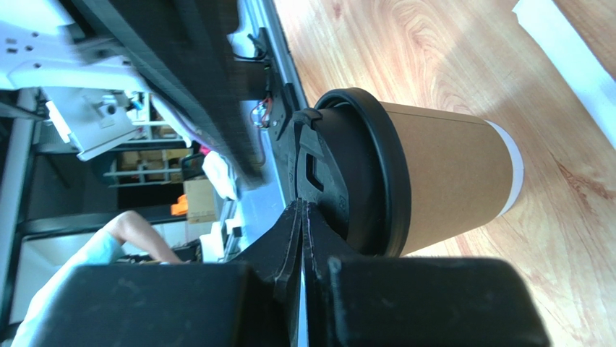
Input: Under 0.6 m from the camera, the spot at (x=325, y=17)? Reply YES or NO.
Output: YES.
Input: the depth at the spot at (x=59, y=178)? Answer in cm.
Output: 393.7 cm.
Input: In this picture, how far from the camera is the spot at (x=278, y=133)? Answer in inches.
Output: 19.1 in.
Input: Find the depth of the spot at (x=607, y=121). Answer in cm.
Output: 12.3 cm.
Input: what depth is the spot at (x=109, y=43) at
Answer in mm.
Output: 132 mm.
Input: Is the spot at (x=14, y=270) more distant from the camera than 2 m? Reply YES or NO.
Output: YES.
